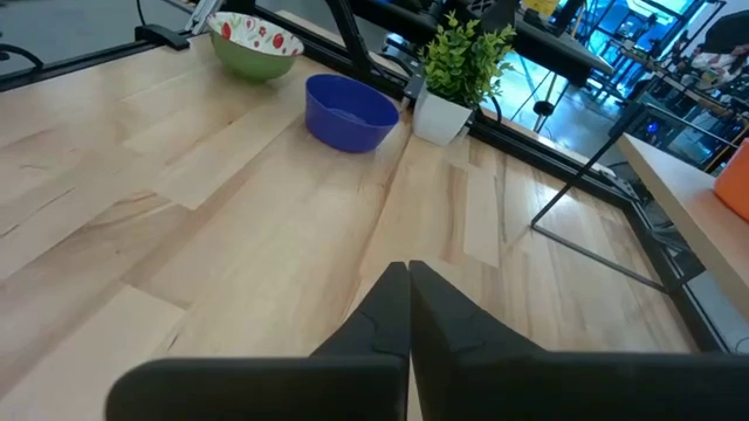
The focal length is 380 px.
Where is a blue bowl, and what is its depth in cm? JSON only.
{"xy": [357, 110], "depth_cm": 50.7}
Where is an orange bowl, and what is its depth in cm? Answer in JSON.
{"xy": [732, 183], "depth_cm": 31.7}
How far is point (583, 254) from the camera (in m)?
0.477
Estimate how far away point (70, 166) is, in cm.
28.2
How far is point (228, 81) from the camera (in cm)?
46.6
